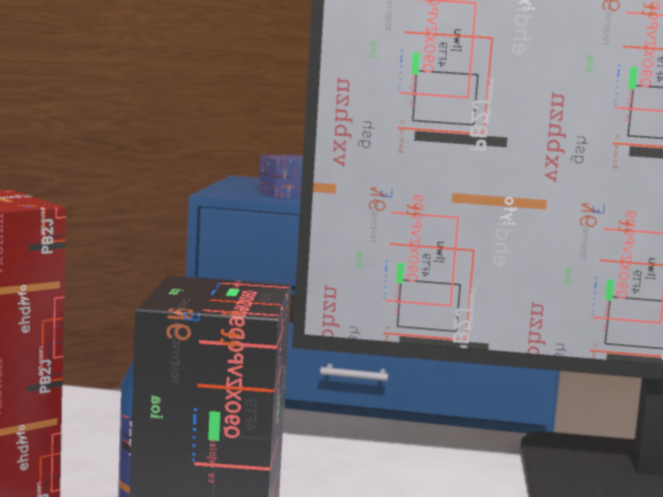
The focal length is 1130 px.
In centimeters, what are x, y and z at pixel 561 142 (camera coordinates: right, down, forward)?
(16.1, -7.4, 78.5)

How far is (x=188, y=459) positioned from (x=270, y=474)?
4.0 centimetres

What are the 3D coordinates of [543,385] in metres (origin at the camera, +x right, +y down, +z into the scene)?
(0.330, 0.213, 1.748)

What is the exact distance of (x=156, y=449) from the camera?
1.762 feet

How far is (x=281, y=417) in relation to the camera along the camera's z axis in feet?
1.95

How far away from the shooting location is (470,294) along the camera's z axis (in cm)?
81.1

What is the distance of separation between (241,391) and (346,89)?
323mm

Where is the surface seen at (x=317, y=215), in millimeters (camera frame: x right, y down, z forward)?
(-10, -24, 812)

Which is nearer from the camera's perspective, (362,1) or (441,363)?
(362,1)

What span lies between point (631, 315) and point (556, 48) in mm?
197

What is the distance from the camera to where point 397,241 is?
809mm

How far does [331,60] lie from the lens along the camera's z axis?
79.1 cm

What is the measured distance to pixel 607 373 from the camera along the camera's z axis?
812 millimetres

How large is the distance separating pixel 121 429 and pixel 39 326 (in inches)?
3.06

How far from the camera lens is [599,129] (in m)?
0.78

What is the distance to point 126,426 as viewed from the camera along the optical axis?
66.3 cm

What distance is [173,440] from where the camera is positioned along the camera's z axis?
0.54 metres

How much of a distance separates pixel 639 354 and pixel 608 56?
21.4cm

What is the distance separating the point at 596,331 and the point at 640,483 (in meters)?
0.12
